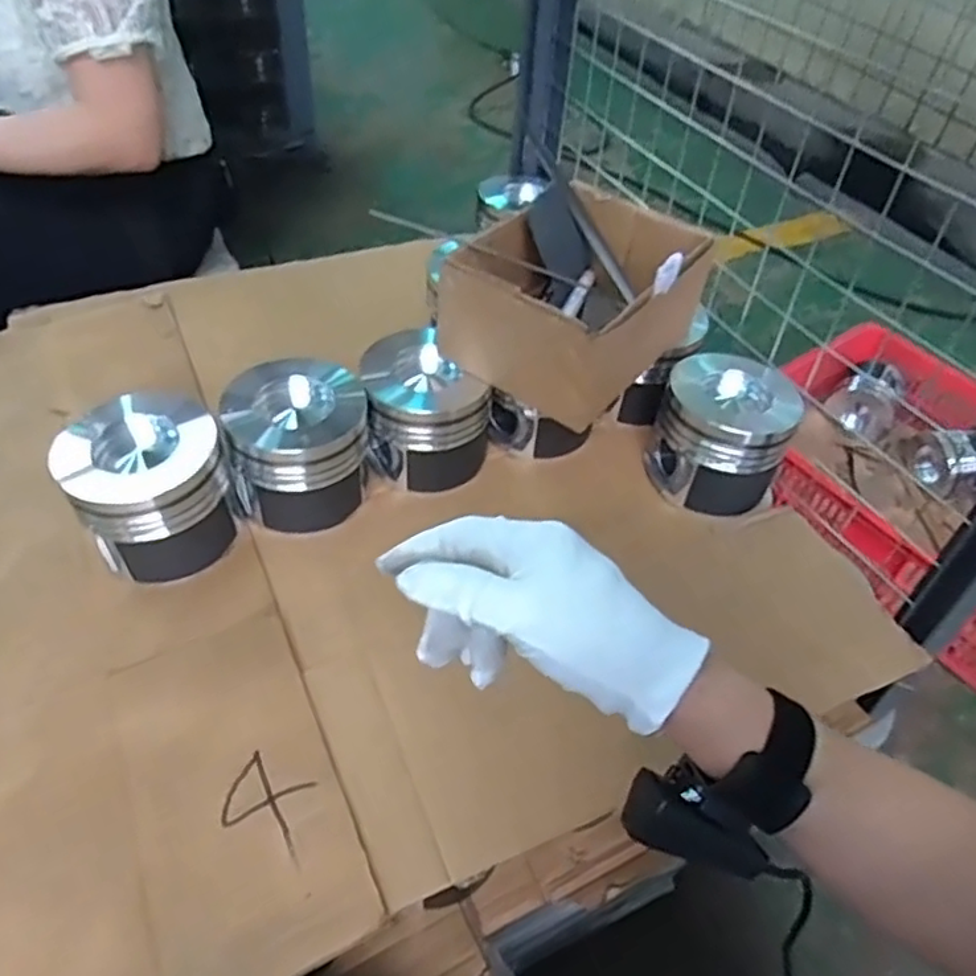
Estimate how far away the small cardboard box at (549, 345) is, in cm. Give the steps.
Edges: (459, 250), (676, 345)
Physical span ≈ 20.0 cm
Span in pixels = sqrt((676 - 459)^2 + (345 - 250)^2) = 237 px
Focal length ≈ 760 px
Distance from the camera = focal length * physical span / span in pixels = 760 * 20.0 / 237 = 64.1 cm
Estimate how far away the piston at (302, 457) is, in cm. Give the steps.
Edges: (295, 358), (295, 534)
Physical span ≈ 14.5 cm
Span in pixels = 534 - 358 = 176 px
Distance from the camera = focal length * physical span / span in pixels = 760 * 14.5 / 176 = 62.6 cm
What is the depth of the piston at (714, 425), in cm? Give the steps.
Edges: (748, 358), (696, 512)
Physical span ≈ 14.6 cm
Span in pixels = sqrt((748 - 696)^2 + (512 - 358)^2) = 163 px
Distance from the camera = focal length * physical span / span in pixels = 760 * 14.6 / 163 = 68.1 cm
